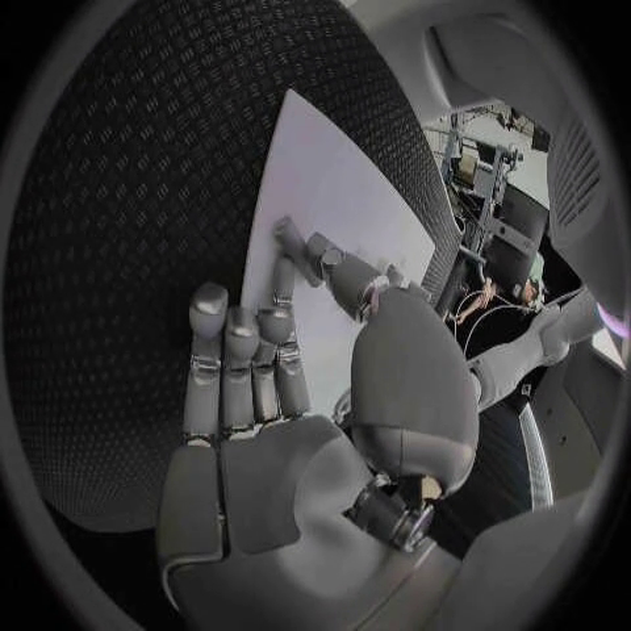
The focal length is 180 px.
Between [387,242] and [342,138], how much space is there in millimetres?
116

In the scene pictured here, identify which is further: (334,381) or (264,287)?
(334,381)

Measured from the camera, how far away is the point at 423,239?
0.861 ft

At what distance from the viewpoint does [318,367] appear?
0.223m

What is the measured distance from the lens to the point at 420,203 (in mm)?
213

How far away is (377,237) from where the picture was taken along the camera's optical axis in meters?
0.180

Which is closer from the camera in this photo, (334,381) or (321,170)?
(321,170)

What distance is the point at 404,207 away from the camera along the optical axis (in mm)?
187

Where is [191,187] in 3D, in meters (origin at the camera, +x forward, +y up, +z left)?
(0.075, 0.057, 0.067)

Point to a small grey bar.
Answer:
[289, 237]

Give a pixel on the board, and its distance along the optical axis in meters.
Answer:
(329,184), 0.120 meters

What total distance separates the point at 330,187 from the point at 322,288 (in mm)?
72

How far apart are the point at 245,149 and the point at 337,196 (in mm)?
76

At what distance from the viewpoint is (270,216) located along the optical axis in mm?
106

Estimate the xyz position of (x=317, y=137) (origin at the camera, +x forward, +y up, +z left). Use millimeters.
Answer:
(98, 98, -4)

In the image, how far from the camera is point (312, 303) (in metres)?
0.165

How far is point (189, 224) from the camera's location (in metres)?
0.083

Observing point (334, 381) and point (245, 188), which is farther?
point (334, 381)

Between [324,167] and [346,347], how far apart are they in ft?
0.612
